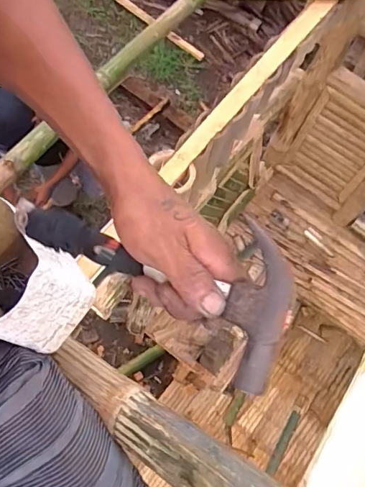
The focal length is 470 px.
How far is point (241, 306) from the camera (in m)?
0.345
